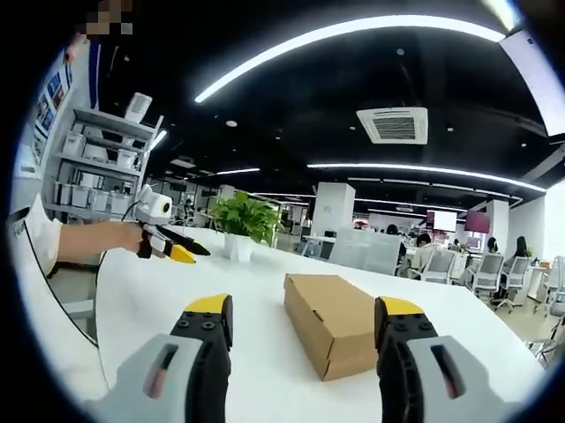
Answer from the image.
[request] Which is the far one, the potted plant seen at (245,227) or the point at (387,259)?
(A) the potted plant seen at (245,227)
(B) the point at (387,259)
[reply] B
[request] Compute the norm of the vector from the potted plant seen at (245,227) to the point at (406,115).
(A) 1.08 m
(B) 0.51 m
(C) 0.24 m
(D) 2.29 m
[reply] D
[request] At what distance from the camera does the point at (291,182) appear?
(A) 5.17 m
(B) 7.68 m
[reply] A
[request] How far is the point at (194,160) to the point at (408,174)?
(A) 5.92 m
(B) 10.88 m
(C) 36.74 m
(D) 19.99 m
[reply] A
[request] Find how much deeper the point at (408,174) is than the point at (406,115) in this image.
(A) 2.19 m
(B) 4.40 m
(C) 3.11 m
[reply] A
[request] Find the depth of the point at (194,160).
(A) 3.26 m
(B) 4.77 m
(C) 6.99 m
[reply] B
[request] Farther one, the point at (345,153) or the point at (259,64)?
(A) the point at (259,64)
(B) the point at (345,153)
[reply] B
